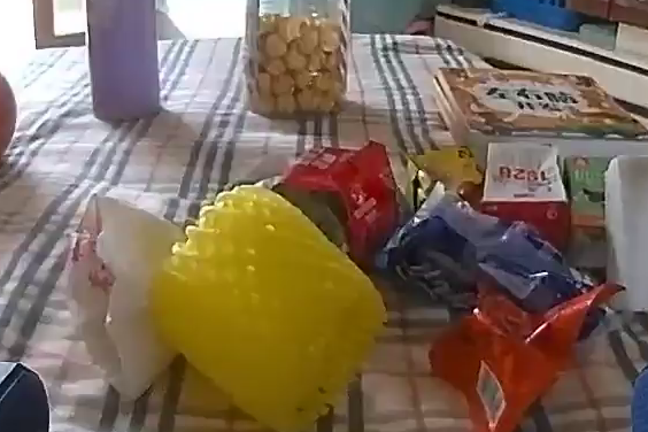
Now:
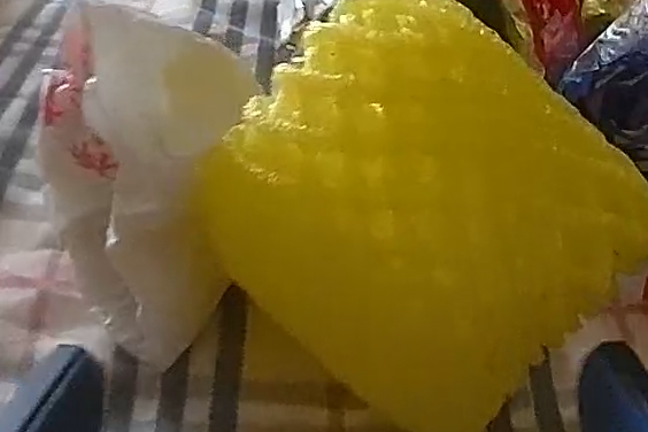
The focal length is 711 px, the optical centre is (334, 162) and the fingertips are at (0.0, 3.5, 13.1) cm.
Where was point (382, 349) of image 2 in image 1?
[243, 378]
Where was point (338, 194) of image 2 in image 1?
[214, 289]
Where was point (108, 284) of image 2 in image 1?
[107, 354]
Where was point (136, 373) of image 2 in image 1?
[118, 401]
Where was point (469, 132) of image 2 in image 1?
[275, 261]
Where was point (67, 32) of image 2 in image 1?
[83, 213]
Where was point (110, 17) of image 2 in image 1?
[111, 204]
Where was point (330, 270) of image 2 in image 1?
[214, 326]
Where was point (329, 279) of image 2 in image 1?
[213, 330]
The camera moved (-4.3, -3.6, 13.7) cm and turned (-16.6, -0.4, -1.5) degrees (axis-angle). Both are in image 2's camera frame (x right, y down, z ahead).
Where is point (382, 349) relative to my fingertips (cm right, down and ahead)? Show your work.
Match in image 1: (243, 378)
Lens distortion: small
Corrected for the turn = (243, 378) rotated by (16.6, 0.4, 1.5) degrees = (249, 163)
Disparity in y = 163 − 349 = -186 px
Pixels from centre = 163 − 162 = 1 px
Depth = (focal length × move down − pixels from centre × move ahead) / disparity = (711 × (-3.6) − 1 × 13.7) / (-186) = (-2559.6 − 13.7) / (-186) = -2573.3 / (-186) = 13.8 cm
Right of the camera = (x − centre x) × depth / focal length = (382 − 334) × 13.8 / 711 = 0.9 cm
Down from the camera = (y − centre y) × depth / focal length = (349 − 162) × 13.8 / 711 = 3.6 cm
Offset = (right, down, depth) − fingertips = (0.9, 3.6, 13.8) − (0.0, 3.5, 13.1) = (0.9, 0.1, 0.7) cm
If I closed now, would that point be between the fingertips? maybe
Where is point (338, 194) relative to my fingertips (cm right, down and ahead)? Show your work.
Match in image 1: (214, 289)
Lens distortion: small
Corrected for the turn = (214, 289) rotated by (16.6, 0.4, 1.5) degrees = (220, 78)
Disparity in x = 220 − 338 = -118 px
Pixels from centre = 220 − 334 = -114 px
Depth = (focal length × move right − pixels from centre × move ahead) / disparity = (711 × (-4.3) − (-114) × 13.7) / (-118) = (-3057.3 − (-1561.8)) / (-118) = -1495.5 / (-118) = 12.7 cm
Right of the camera = (x − centre x) × depth / focal length = (338 − 334) × 12.7 / 711 = 0.1 cm
Down from the camera = (y − centre y) × depth / focal length = (194 − 162) × 12.7 / 711 = 0.6 cm
Offset = (right, down, depth) − fingertips = (0.1, 0.6, 12.7) − (0.0, 3.5, 13.1) = (0.1, -2.9, -0.4) cm
If I closed now, would that point be between the fingertips? no
